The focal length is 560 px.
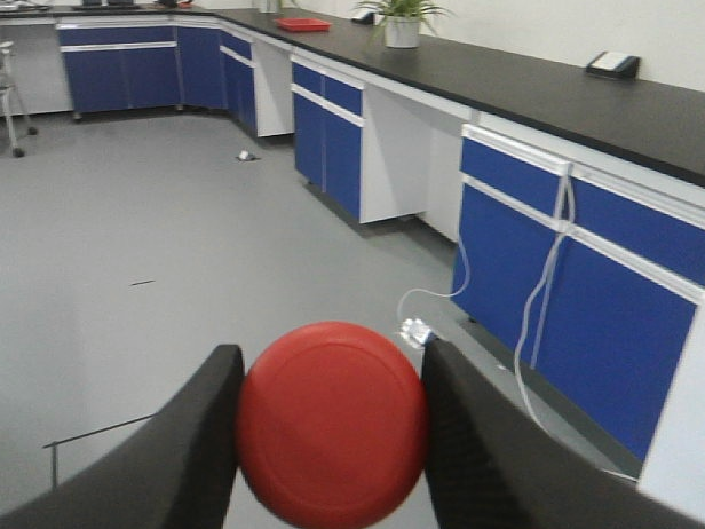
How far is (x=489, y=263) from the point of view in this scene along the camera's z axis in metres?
1.653

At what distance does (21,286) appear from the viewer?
2.020m

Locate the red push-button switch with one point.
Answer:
(331, 431)

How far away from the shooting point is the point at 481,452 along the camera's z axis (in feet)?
0.273

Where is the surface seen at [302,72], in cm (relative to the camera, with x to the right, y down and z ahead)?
(-23.4, -90.5, 262.5)

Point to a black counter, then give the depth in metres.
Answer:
(577, 94), 1.603 metres

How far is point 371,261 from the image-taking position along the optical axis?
7.367 feet

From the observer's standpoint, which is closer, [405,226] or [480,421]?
[480,421]

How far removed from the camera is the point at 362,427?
0.086m

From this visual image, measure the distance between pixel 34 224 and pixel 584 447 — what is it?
7.636ft

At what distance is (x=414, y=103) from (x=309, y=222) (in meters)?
0.710

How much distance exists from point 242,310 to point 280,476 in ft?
6.264

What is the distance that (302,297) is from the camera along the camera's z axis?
2019 mm

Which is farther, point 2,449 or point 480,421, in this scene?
point 2,449

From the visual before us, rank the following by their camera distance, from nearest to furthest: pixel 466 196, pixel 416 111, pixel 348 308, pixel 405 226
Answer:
1. pixel 466 196
2. pixel 348 308
3. pixel 416 111
4. pixel 405 226

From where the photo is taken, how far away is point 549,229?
1.412 metres

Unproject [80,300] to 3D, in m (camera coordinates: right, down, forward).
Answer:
(-0.945, 0.125, 1.953)

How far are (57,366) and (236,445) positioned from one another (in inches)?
70.16

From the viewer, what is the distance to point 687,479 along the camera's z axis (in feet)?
3.511
